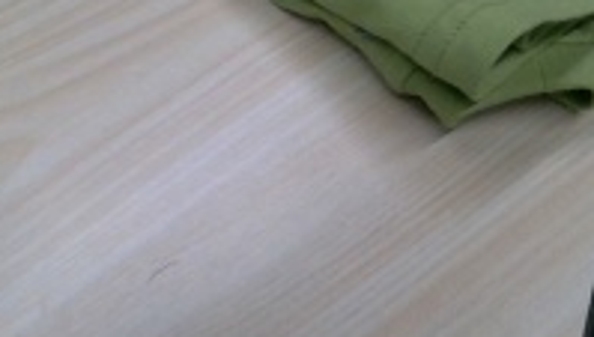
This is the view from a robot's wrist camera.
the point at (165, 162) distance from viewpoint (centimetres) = 18.6
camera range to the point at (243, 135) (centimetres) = 19.3
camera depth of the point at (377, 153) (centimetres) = 19.2
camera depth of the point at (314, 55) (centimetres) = 21.1
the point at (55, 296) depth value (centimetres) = 16.2
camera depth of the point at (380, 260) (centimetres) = 17.3
